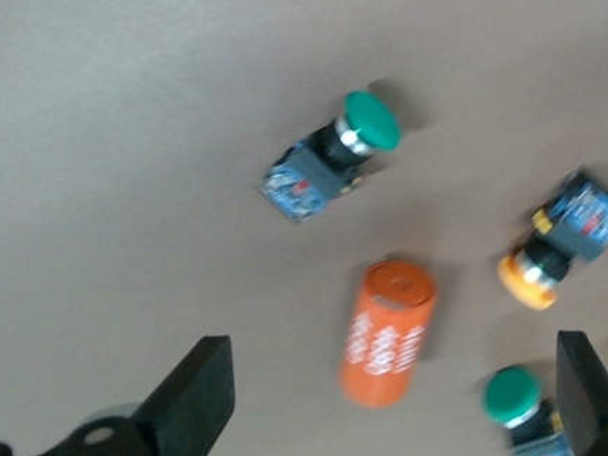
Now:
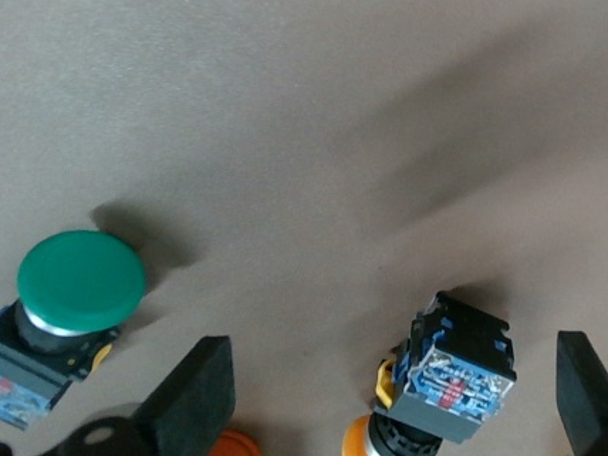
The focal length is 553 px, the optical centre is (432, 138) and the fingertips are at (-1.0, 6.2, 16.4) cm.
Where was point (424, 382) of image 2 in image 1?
[573, 216]
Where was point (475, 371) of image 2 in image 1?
[607, 211]
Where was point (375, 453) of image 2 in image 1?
[533, 267]
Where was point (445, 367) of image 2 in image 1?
[590, 205]
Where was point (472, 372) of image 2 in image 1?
[605, 212]
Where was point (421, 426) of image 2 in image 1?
[565, 248]
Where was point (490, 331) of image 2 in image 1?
out of view
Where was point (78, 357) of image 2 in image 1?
[351, 175]
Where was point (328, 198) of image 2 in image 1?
[525, 92]
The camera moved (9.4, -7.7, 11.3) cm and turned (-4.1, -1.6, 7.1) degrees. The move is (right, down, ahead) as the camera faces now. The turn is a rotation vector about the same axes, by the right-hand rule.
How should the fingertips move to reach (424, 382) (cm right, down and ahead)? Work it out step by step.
In image 1: (573, 216)
Lens distortion: small
With the camera's turn undone = (573, 216) rotated by (4.1, 1.6, -7.1) degrees = (595, 158)
Disparity in y = 158 - 382 = -224 px
Pixels from centre = 158 - 138 = 20 px
Depth = (focal length × move down - pixels from centre × move ahead) / disparity = (553 × (-7.7) - 20 × 11.3) / (-224) = (-4258.1 - 226) / (-224) = -4484.1 / (-224) = 20.0 cm
Right of the camera = (x - centre x) × depth / focal length = (424 - 432) × 20.0 / 553 = -0.3 cm
Down from the camera = (y - centre y) × depth / focal length = (382 - 138) × 20.0 / 553 = 8.8 cm
Offset = (right, down, depth) - fingertips = (-0.3, 8.8, 20.0) - (-1.0, 6.2, 16.4) = (0.7, 2.6, 3.6) cm
If I closed now, would that point be between the fingertips? no
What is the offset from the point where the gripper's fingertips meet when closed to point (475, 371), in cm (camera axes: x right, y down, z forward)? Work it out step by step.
In image 1: (607, 211)
Lens distortion: small
With the camera's turn undone = (607, 211) rotated by (4.1, 1.6, -7.1) degrees = (628, 148)
Disparity in y = 148 - 371 = -223 px
Pixels from centre = 148 - 138 = 10 px
Depth = (focal length × move down - pixels from centre × move ahead) / disparity = (553 × (-7.7) - 10 × 11.3) / (-223) = (-4258.1 - 113) / (-223) = -4371.1 / (-223) = 19.6 cm
Right of the camera = (x - centre x) × depth / focal length = (475 - 432) × 19.6 / 553 = 1.5 cm
Down from the camera = (y - centre y) × depth / focal length = (371 - 138) × 19.6 / 553 = 8.3 cm
Offset = (right, down, depth) - fingertips = (1.5, 8.3, 19.6) - (-1.0, 6.2, 16.4) = (2.5, 2.1, 3.2) cm
If I closed now, would that point be between the fingertips? no
